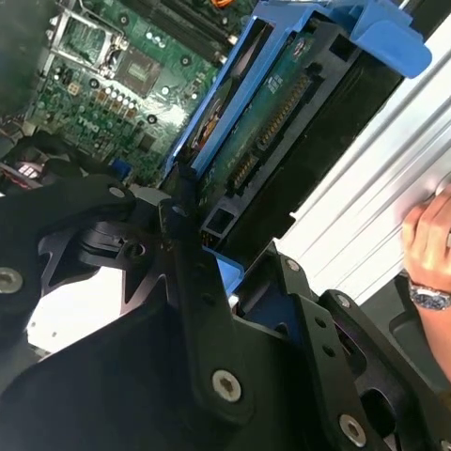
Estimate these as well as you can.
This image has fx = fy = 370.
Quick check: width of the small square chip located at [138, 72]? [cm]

4.1 cm wide.

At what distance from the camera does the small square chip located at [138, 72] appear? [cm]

40.7 cm, roughly.

